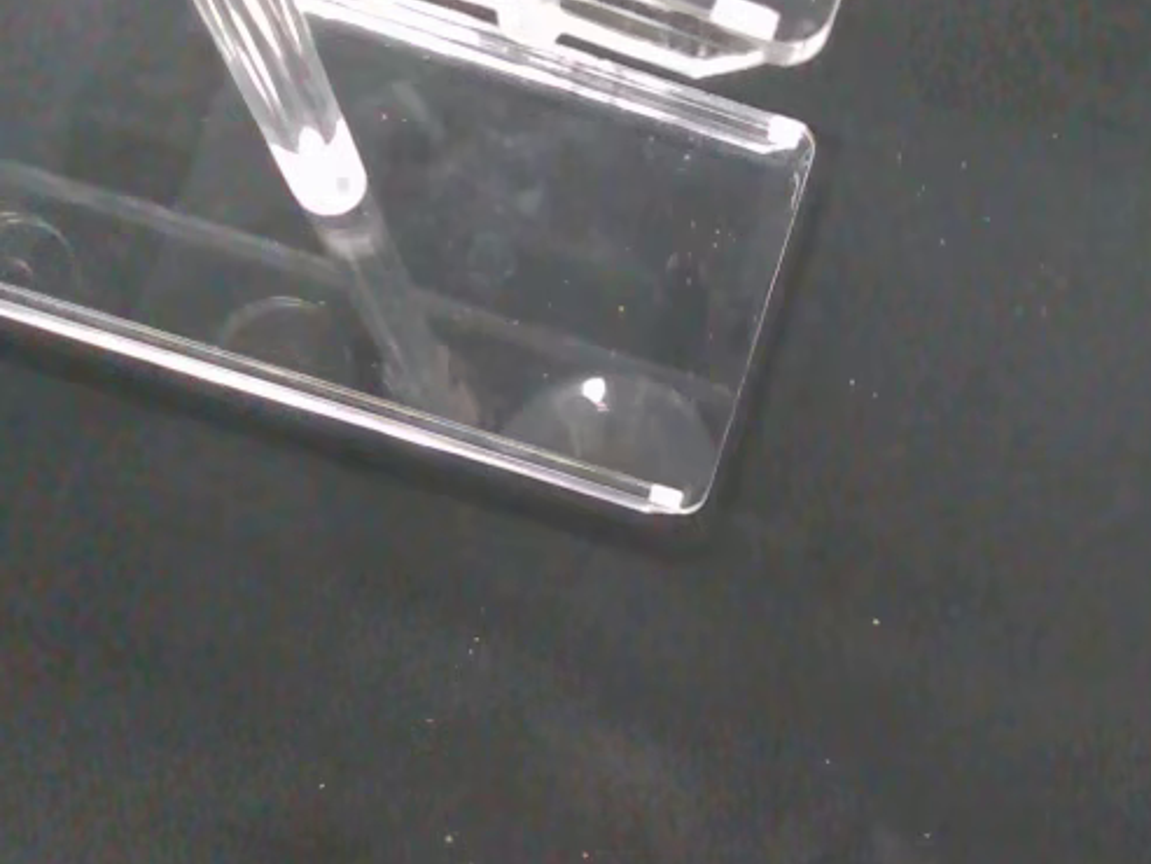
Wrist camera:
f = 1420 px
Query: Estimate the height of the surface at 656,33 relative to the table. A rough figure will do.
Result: Approximately 17 centimeters
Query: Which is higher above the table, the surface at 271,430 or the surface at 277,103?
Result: The surface at 277,103
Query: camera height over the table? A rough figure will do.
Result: Approximately 30 centimeters
